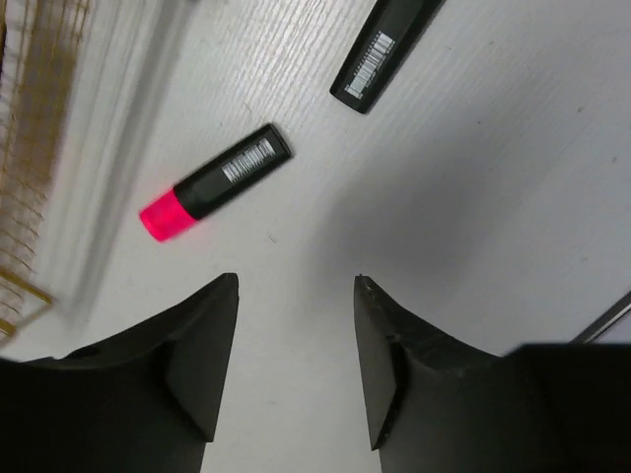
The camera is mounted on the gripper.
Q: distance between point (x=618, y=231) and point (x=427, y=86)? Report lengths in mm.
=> 141 mm
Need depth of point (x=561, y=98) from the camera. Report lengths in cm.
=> 20.1 cm
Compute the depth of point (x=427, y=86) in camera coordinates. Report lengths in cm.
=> 20.8 cm
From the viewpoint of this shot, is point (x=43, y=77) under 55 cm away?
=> yes
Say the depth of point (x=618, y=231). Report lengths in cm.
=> 22.3 cm
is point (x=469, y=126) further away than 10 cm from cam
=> yes
